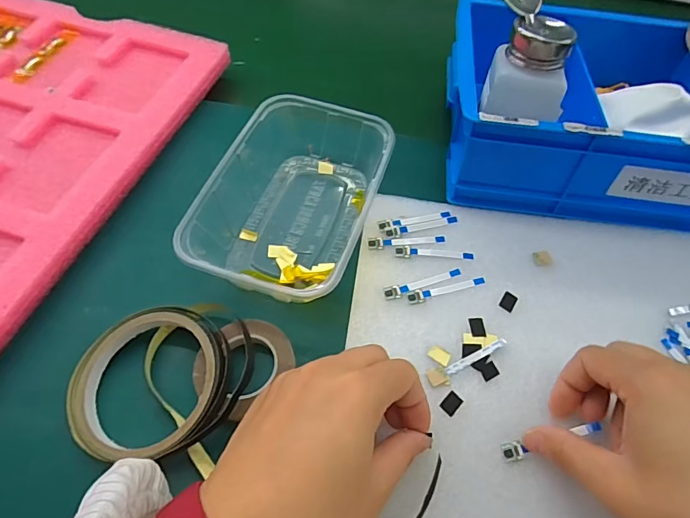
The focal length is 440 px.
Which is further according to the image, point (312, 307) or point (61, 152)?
point (61, 152)

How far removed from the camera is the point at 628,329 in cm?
29.5

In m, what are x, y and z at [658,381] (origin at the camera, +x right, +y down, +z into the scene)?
(0.153, 0.060, 0.202)

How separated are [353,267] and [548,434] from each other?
0.17 metres

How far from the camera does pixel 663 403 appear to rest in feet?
0.64

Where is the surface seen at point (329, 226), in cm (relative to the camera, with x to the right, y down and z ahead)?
(-1.1, -2.6, 35.4)

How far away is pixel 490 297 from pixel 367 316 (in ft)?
0.30

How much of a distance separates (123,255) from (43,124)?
15.3 centimetres

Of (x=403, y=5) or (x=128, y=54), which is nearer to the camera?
(x=128, y=54)

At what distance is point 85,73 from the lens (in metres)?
0.43

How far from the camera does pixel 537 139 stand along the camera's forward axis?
297 millimetres

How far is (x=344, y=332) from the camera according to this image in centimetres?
30.0

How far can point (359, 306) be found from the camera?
0.31 metres

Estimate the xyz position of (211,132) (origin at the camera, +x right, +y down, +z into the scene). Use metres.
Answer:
(-0.122, -0.117, 0.417)

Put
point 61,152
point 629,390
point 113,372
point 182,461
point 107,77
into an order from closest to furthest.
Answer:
point 629,390 → point 182,461 → point 113,372 → point 61,152 → point 107,77

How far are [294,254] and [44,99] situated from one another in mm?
275

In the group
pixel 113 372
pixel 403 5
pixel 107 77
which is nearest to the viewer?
pixel 113 372

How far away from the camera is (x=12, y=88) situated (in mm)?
427

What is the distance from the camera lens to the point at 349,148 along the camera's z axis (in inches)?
14.95

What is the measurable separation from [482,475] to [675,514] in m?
0.10

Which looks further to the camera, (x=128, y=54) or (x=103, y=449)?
(x=128, y=54)

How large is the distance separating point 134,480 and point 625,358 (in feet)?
0.81

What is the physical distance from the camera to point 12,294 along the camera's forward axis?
30.4 cm
